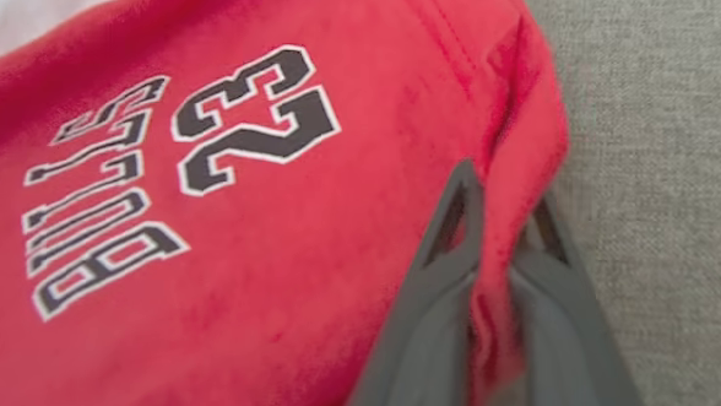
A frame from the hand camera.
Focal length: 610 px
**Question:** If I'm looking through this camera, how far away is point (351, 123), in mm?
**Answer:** It's about 129 millimeters away.

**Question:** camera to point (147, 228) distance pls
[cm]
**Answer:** It's about 13.4 centimeters away.

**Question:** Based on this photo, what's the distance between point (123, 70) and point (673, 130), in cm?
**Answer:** Estimated: 13.1 centimeters.

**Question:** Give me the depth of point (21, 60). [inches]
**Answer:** Around 6.3 inches.

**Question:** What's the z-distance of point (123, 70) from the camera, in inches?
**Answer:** 6.4 inches, roughly.

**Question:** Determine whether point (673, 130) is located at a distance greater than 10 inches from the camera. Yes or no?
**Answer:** no

